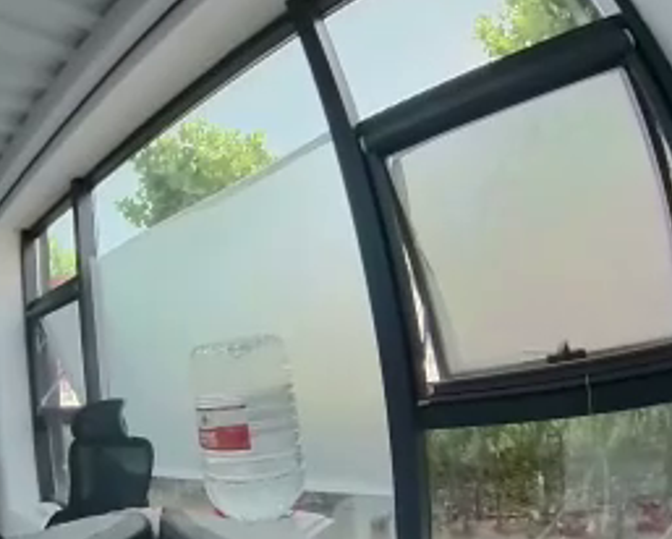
The spot at pixel (x=422, y=391) to the spot at pixel (x=3, y=346), how far?
1) 3.09m 2) 6.21m
1
Please tell me the depth of the spot at pixel (x=422, y=391) as seen from the camera.
1) 0.85m 2) 1.24m
2
depth of the spot at pixel (x=3, y=346)
1) 1.41m 2) 2.36m
2
Is the distance from the camera to the spot at pixel (x=163, y=171) smaller than the distance from the camera to the spot at pixel (x=95, y=493)?
1) Yes 2) No
2
How far off is the spot at pixel (x=294, y=17) from whoever took this picture?
1) 2.74m 2) 1.60m
2
How far does the spot at pixel (x=210, y=126) sit from the spot at pixel (x=95, y=493)?
1) 0.48m 2) 1.81m 3) 0.93m
2
depth from camera for the spot at pixel (x=220, y=312)
1) 1.78m 2) 13.25m 3) 6.78m 4) 3.47m
1
